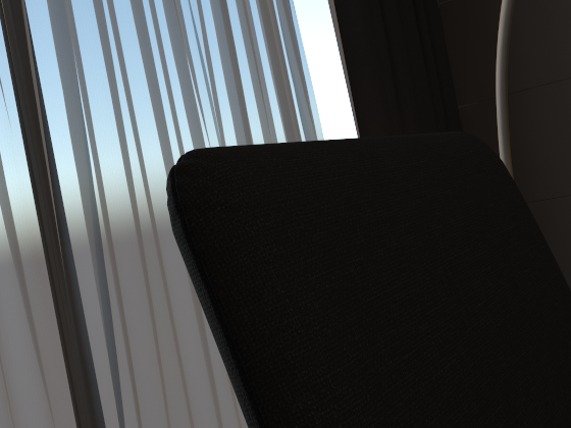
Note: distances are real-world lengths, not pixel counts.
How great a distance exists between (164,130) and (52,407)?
3.51 feet

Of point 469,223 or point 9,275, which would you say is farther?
point 9,275

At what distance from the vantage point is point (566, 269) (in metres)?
5.50

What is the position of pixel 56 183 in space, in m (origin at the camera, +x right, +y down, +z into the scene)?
(-0.69, -0.09, 2.73)

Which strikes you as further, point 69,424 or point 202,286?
point 69,424

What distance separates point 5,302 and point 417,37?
329 centimetres

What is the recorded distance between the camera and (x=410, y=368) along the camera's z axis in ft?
1.24

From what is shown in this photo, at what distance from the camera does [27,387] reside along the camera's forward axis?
2.43 meters

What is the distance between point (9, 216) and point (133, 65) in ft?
3.10

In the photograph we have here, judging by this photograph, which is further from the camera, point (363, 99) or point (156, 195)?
point (363, 99)

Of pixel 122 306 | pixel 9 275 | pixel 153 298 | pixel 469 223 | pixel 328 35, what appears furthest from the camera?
pixel 328 35

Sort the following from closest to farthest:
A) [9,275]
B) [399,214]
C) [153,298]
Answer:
[399,214] → [9,275] → [153,298]

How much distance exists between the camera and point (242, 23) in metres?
3.95

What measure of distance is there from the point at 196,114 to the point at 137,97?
29 cm

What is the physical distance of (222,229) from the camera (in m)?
0.34

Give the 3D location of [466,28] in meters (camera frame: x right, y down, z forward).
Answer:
(1.17, -1.21, 5.71)

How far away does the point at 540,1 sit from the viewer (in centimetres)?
536

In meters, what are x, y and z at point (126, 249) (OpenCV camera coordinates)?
(-0.51, 0.11, 2.93)

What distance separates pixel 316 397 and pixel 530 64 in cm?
545

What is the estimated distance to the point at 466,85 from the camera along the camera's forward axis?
5.77m

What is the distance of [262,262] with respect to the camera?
1.11 feet

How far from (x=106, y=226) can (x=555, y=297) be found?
238 cm

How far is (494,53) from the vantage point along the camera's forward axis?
18.4 feet
